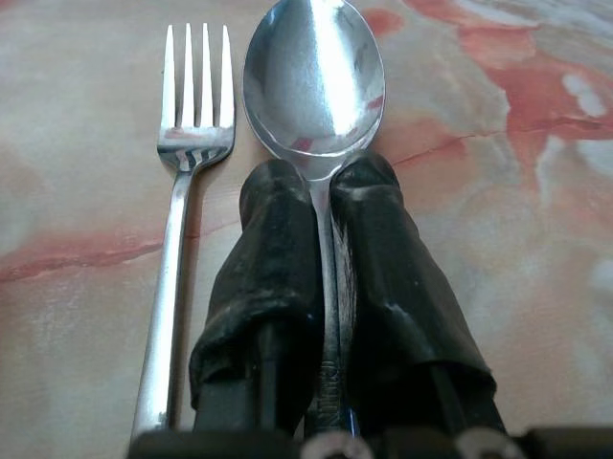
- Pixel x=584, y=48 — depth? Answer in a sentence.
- By my estimate, pixel x=584, y=48 is 169 millimeters from the camera.
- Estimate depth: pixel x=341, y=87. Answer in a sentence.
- The image puts pixel x=341, y=87 at a depth of 122 millimeters.
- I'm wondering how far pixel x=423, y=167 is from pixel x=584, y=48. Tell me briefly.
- Straight-line distance, pixel x=584, y=48 to pixel x=423, y=167: 118 millimeters.
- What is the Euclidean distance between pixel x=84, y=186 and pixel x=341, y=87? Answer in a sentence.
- A string stretched from pixel x=84, y=186 to pixel x=341, y=87 would measure 83 millimeters.
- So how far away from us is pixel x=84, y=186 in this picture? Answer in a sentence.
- Seen from the camera, pixel x=84, y=186 lies at a depth of 110 millimeters.
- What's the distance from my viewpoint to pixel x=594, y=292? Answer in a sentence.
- Along the camera's viewing axis, pixel x=594, y=292 is 100 millimeters out.
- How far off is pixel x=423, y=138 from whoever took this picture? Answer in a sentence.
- The distance from the camera to pixel x=423, y=138 is 127 millimeters.
